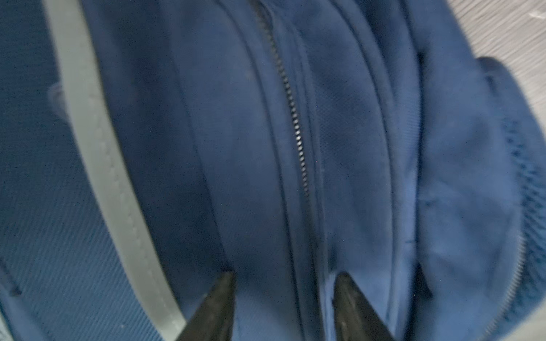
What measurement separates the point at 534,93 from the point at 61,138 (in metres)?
0.229

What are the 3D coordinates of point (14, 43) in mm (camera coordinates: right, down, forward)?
(-82, -38, 77)

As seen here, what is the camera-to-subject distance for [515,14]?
4.66 inches

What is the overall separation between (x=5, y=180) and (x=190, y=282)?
0.256 feet

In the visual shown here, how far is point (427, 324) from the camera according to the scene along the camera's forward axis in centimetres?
12.1

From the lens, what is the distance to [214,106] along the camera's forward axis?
85mm

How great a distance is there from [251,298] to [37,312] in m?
0.100

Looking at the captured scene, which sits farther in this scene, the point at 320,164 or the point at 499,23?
the point at 499,23

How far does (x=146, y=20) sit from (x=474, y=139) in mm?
123

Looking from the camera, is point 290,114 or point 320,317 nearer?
point 290,114

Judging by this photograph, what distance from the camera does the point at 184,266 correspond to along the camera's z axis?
0.100 metres

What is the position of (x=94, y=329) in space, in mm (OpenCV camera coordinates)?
(-80, 66, 118)

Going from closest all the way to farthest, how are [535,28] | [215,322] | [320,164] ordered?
1. [215,322]
2. [320,164]
3. [535,28]

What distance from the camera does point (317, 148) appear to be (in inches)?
3.68

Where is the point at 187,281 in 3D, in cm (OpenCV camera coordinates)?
(-3.3, 4.1, 10.1)

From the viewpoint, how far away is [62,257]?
0.348 ft

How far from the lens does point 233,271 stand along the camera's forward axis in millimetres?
99

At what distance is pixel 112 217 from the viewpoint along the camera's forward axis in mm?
90

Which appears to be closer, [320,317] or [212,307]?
[212,307]

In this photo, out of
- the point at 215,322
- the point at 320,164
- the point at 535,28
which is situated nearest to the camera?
the point at 215,322

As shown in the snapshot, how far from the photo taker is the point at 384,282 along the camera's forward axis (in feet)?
0.360

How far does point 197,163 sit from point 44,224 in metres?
0.067
